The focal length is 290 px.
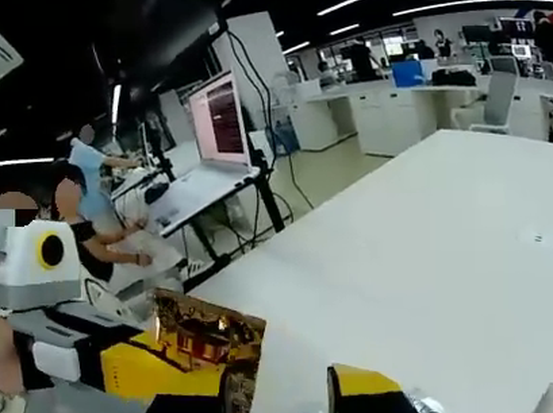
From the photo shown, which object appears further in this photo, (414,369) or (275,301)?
(275,301)

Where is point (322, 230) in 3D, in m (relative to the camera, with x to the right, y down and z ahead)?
(0.096, 0.048, 0.590)

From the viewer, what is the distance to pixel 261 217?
232.7 centimetres

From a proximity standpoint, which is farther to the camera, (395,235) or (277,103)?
(277,103)

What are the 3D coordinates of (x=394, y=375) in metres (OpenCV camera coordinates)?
(0.132, 0.184, 0.257)

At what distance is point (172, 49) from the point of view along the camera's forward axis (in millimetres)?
540

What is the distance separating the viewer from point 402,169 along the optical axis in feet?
2.41

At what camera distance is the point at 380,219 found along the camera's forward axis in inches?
21.78

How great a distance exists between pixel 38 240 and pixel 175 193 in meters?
0.62

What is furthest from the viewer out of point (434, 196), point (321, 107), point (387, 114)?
point (321, 107)

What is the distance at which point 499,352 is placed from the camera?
0.710 ft

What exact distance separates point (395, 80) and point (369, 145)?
809 mm

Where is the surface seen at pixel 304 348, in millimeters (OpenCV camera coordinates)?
(37, 184, 337)

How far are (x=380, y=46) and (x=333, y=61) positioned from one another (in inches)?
42.82

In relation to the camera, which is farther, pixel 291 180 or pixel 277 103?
pixel 277 103

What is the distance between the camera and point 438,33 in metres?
4.46

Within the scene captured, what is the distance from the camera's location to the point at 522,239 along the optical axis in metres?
0.34

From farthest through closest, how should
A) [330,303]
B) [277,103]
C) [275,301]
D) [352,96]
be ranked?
[277,103] > [352,96] > [275,301] > [330,303]

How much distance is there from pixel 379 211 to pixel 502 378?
0.43 meters

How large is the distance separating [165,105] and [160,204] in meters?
5.35

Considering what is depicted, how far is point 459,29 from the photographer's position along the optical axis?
4.02m

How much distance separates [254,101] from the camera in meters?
4.13

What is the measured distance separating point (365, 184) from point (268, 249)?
31.7 cm
